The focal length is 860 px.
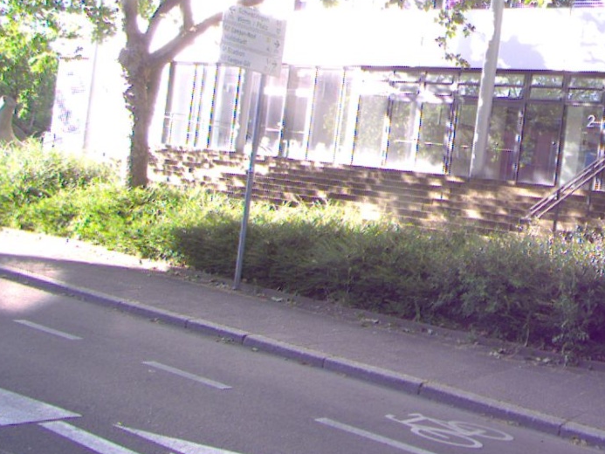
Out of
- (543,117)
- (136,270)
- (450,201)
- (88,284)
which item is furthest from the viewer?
(543,117)

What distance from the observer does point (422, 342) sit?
934cm

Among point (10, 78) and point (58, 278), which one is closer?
point (58, 278)

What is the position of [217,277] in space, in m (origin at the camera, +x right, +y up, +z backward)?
(-1.10, -0.67, -12.44)

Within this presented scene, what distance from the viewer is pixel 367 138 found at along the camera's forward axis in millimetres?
28622

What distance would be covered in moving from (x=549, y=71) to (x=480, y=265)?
588 inches

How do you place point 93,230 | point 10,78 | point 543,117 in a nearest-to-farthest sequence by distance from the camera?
point 93,230
point 543,117
point 10,78

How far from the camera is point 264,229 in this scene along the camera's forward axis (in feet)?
41.8

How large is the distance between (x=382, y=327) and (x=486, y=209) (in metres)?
8.67

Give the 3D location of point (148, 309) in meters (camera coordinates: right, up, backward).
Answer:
(-1.63, -0.88, -10.21)

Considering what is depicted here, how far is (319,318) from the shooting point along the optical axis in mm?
10316

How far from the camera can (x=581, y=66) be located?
73.2 ft

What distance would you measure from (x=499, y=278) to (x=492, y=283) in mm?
231

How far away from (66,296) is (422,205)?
953 cm

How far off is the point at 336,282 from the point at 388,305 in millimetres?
688

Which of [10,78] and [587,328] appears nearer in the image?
[587,328]

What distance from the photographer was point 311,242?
472 inches

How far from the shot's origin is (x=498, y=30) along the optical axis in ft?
65.2

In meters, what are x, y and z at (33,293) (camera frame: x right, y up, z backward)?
(-3.00, -0.74, -10.93)

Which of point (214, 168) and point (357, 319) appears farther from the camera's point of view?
point (214, 168)

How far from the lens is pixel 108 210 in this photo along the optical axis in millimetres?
14243

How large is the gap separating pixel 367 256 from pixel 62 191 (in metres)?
6.81

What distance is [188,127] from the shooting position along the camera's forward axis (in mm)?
33894
